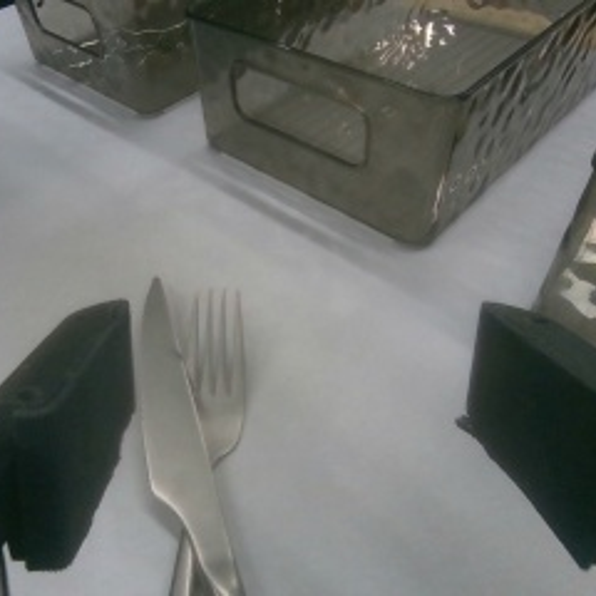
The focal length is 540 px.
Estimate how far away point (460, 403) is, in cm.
19.9
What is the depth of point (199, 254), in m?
0.262
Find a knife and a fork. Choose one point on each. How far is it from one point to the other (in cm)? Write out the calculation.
Knife: pixel (175, 443), depth ~ 18.8 cm
Fork: pixel (214, 353), depth ~ 22.0 cm
Difference across the image ~ 3.0 cm
Depth difference = 22.0 - 18.8 = 3.2 cm
Straight-line distance = sqrt(difference across the image**2 + depth difference**2) = sqrt(3.0**2 + 3.2**2) = 4.4 cm
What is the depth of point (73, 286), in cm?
25.2
